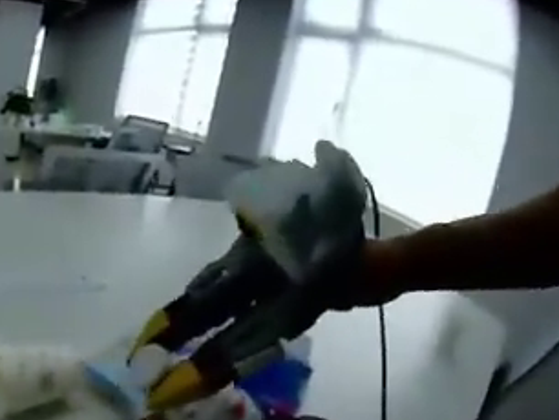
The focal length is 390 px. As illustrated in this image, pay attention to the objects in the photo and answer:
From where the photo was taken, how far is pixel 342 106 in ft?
8.78

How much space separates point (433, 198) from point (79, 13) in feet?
17.89

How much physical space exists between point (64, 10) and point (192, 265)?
5923 mm

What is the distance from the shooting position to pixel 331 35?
271.1 centimetres

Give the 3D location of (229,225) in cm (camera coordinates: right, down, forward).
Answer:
(-12.7, 4.0, 97.2)

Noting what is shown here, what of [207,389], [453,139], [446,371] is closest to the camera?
[207,389]

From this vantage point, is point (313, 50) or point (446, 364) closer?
point (446, 364)

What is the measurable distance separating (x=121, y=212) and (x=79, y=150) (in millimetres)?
402

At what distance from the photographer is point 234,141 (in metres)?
3.18

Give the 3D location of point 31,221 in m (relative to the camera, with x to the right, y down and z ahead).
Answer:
(-0.490, 0.007, 0.664)

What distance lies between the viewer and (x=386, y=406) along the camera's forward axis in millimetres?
470

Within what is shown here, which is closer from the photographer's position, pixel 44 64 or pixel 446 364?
pixel 446 364

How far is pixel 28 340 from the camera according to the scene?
0.35 metres

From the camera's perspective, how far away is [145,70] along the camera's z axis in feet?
13.38

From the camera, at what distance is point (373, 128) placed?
99.68 inches

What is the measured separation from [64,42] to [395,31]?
16.015 ft

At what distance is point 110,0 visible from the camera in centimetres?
441.0

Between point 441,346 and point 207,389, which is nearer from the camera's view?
point 207,389

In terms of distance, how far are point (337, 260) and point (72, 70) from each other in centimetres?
593.2

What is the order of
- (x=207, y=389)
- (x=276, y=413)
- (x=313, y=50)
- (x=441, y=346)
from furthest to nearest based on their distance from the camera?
(x=313, y=50) > (x=441, y=346) > (x=276, y=413) > (x=207, y=389)

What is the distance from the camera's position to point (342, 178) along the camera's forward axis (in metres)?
0.23

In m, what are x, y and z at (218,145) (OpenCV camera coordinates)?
(-0.503, -0.562, 3.289)

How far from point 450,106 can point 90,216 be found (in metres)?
2.14
